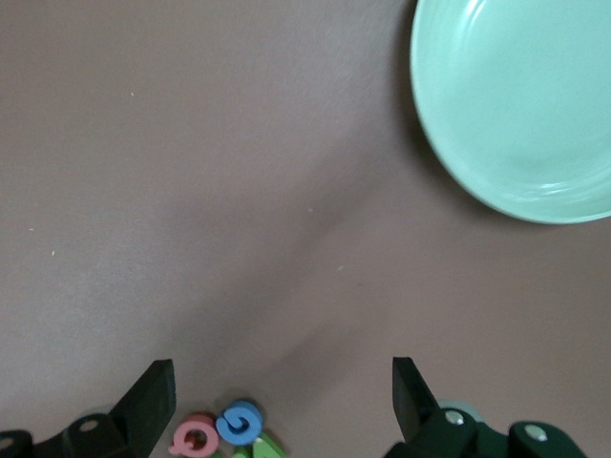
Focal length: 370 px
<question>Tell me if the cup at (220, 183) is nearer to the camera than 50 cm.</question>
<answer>not in the image</answer>
<question>Compute the depth of the point at (292, 435) in camera coordinates. Report lengths in cm. Digits only.</question>
<answer>28.1</answer>
<question>What is the distance between the point at (426, 307) and the plate at (516, 106), measured point to point in cm? Digits only.</question>
<answer>14.5</answer>
<question>Range to the point at (585, 185) in cm? Digits only.</question>
<answer>23.9</answer>
